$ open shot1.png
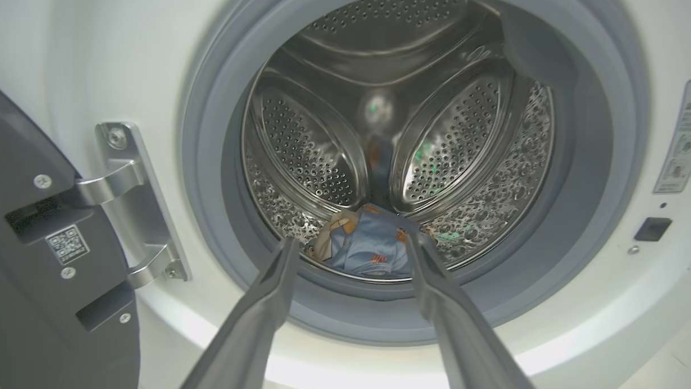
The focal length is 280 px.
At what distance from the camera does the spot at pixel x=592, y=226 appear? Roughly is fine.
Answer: about 0.21 m
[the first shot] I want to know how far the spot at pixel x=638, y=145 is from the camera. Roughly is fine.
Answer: about 0.18 m
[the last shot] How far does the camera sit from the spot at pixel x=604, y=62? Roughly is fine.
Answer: about 0.15 m
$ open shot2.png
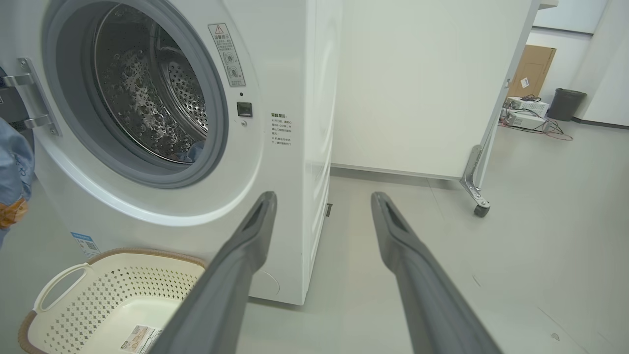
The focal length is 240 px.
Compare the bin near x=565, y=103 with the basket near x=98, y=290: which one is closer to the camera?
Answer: the basket
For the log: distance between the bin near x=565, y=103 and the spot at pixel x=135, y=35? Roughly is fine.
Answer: about 4.20 m
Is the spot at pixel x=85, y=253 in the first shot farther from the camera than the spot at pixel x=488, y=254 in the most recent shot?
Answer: no
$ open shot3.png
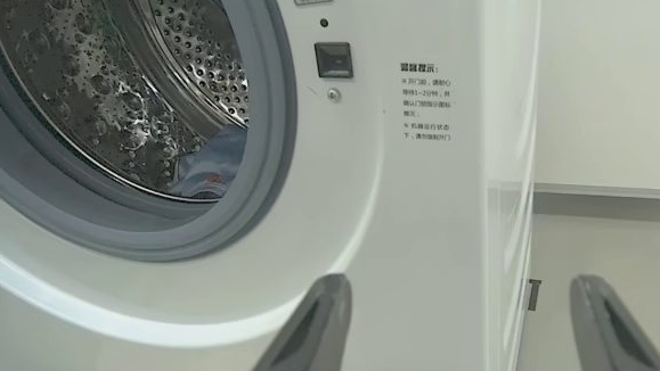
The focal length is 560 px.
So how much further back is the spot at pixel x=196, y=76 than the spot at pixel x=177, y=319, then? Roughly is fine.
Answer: about 0.17 m
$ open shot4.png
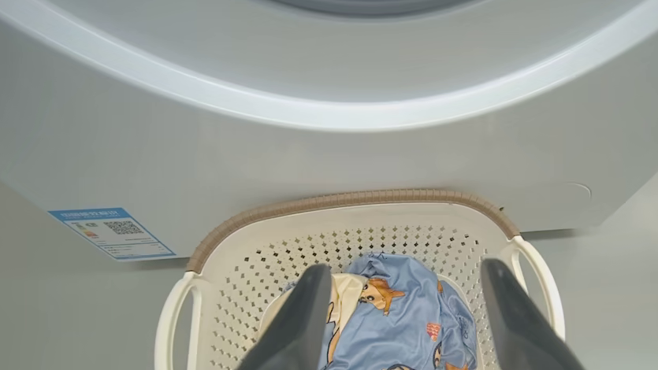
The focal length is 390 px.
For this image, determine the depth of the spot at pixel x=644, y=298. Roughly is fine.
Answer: about 0.43 m
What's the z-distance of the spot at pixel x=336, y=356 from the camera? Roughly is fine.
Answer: about 0.36 m
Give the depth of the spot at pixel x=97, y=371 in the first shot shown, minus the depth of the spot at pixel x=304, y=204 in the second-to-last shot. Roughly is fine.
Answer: -0.24 m
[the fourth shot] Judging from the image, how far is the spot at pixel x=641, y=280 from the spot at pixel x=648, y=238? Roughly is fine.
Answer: about 0.07 m
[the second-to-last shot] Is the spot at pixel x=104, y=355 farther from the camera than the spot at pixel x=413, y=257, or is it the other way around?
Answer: the spot at pixel x=104, y=355
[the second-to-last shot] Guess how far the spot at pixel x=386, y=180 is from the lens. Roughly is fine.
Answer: about 0.36 m
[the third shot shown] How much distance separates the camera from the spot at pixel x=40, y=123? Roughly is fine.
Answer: about 0.54 m
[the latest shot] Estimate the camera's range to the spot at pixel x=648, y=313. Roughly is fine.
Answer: about 0.41 m
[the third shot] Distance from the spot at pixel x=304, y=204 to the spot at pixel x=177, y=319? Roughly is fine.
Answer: about 0.18 m
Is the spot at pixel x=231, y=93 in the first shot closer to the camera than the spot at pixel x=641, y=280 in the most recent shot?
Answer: yes
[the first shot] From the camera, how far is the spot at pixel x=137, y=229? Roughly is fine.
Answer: about 0.22 m
